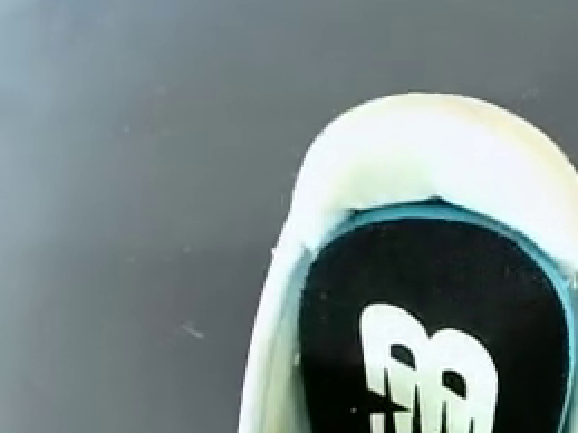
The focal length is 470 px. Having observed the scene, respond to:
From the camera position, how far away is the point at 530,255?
0.074 metres

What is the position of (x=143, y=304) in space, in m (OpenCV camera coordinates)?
(-0.071, 0.039, 0.217)

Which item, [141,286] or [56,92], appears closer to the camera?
[141,286]

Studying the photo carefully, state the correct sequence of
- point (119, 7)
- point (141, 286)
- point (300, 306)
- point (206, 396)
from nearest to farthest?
point (300, 306)
point (206, 396)
point (141, 286)
point (119, 7)

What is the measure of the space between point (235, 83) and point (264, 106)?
0.023m

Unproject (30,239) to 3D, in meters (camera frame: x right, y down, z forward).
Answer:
(-0.161, 0.008, 0.259)

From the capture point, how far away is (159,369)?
8.14 inches

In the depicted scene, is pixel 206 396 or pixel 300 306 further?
pixel 206 396

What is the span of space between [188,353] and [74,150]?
142 mm

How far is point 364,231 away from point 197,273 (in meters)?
0.138

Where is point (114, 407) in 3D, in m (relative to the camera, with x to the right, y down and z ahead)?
(-0.092, 0.089, 0.213)

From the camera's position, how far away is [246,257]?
20.2cm

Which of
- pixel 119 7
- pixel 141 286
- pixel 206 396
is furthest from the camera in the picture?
pixel 119 7

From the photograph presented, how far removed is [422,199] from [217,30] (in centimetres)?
20.0

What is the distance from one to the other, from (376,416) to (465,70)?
0.502 ft

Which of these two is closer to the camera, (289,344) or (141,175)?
(289,344)

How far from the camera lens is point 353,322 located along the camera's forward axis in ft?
0.306

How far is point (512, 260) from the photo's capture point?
7.5 centimetres

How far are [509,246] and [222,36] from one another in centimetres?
20.7

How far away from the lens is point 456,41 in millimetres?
194

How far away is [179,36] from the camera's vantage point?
0.251 metres

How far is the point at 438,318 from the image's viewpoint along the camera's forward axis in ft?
0.278

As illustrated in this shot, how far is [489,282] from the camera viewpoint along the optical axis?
0.257 ft
